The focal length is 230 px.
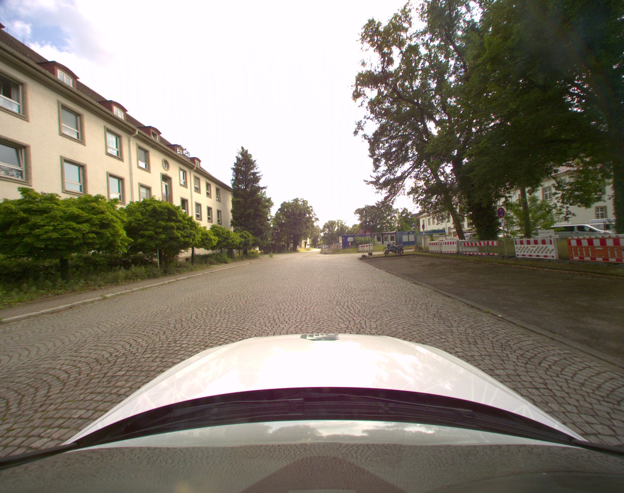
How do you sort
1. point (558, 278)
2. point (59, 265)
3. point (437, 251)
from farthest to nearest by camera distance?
1. point (437, 251)
2. point (59, 265)
3. point (558, 278)

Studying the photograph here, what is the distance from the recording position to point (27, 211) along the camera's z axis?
892 cm

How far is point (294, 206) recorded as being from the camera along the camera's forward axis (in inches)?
2787

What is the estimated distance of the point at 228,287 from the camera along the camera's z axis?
9244 mm

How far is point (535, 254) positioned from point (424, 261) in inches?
227

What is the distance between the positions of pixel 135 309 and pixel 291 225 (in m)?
66.1

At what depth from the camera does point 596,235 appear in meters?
8.81

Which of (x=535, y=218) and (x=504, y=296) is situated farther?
(x=535, y=218)

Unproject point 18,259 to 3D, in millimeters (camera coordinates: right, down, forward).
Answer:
(-13025, 621, 10225)

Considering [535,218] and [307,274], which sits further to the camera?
[535,218]

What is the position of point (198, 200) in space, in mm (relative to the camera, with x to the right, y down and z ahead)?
(-15221, -5724, 30112)

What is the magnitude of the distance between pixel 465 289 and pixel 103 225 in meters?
15.1

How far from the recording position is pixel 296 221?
73622mm

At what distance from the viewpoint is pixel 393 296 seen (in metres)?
6.68

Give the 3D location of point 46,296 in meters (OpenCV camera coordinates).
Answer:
(-10.34, 1.96, 8.95)

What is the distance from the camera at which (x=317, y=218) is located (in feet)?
256

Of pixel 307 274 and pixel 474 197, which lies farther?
pixel 474 197

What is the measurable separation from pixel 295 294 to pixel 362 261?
14913 millimetres

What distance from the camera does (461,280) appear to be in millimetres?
8564

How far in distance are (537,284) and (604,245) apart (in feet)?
14.9

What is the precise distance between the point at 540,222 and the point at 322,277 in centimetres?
2722

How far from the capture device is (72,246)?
10.1 meters

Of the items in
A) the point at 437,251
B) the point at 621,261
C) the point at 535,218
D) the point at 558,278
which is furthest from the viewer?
the point at 535,218
